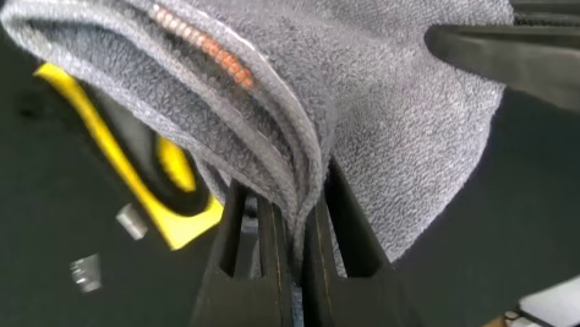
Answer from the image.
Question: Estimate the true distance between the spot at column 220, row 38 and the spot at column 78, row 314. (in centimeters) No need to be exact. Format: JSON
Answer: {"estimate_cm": 28}

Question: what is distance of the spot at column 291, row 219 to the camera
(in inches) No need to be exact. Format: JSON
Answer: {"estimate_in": 4}

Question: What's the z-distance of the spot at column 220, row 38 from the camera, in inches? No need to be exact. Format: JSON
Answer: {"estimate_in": 4}

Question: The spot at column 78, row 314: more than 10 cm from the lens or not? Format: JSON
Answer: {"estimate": true}

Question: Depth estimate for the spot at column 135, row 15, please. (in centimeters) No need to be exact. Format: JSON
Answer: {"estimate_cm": 9}

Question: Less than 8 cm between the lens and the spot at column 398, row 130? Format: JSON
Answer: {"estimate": false}

